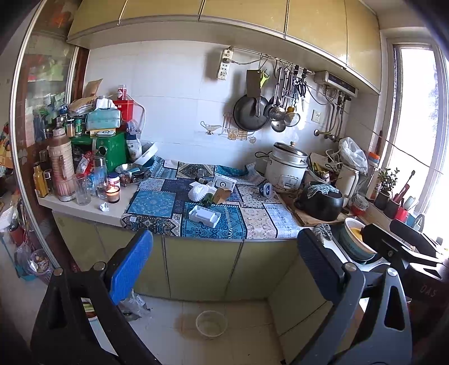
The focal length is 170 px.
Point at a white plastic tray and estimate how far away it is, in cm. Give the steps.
Position in the image: (204, 215)
Endpoints: (189, 211), (218, 221)
Size in pixels = √((218 − 189)² + (221 − 211)²) = 31 px
Physical size ≈ 12.4 cm
Depth = focal length × physical size ÷ size in pixels = 170 × 12.4 ÷ 31 = 68.0 cm
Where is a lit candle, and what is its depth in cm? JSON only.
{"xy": [113, 193], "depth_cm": 63.6}
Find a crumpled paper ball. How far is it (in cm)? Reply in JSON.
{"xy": [104, 206], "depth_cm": 58.2}
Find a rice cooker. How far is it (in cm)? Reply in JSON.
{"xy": [286, 167], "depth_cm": 93.2}
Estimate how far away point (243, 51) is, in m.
0.82
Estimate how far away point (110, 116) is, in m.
0.72
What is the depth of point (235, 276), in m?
0.83
